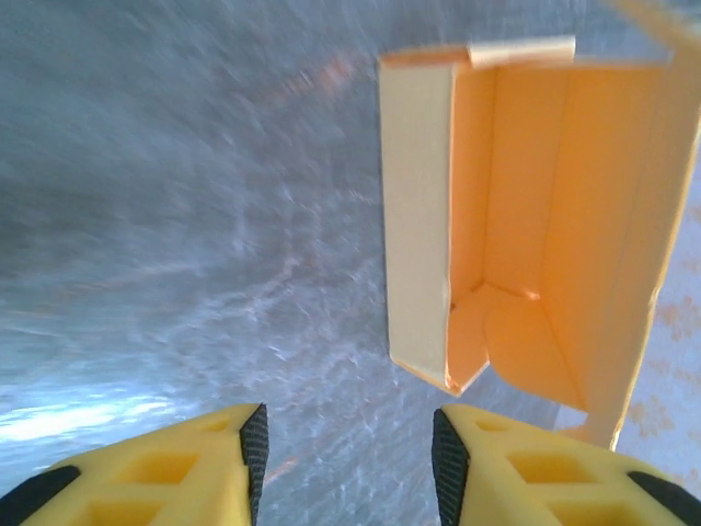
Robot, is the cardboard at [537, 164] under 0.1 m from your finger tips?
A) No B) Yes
A) No
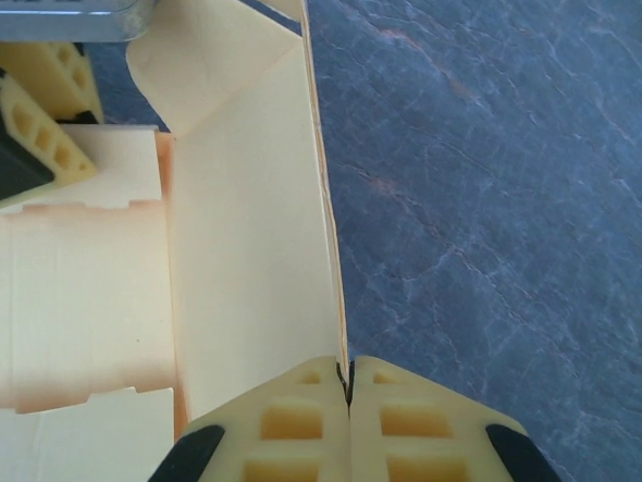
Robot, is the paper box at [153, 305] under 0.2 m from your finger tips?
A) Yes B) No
A) Yes
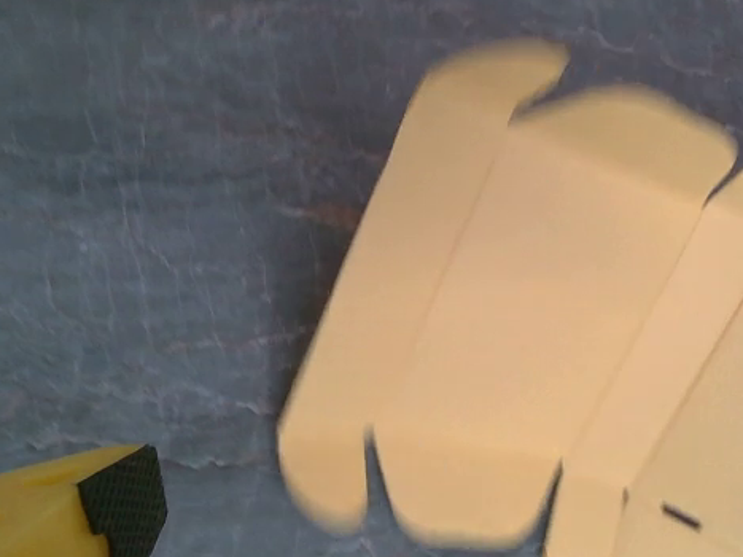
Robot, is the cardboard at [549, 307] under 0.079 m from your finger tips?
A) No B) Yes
A) No
